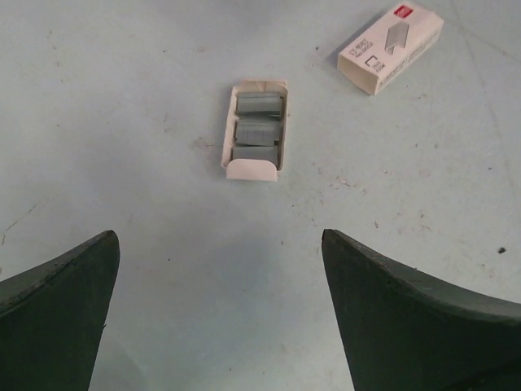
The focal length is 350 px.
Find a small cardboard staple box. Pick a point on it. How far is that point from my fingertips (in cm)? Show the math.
Where the fingertips would meet: pixel (220, 238), depth ≈ 14.9 cm
Small cardboard staple box: pixel (403, 32), depth ≈ 20.3 cm
Forward = object depth - fingertip depth = 20.3 - 14.9 = 5.4 cm
Right of the fingertips ≈ 10.6 cm
Down from the fingertips ≈ -11.3 cm
Total distance = √(forward² + right² + down²) = √(5.4² + 10.6² + (-11.3)²) = 16.4 cm
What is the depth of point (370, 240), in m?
0.192
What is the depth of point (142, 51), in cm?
24.7
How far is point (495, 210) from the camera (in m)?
0.188
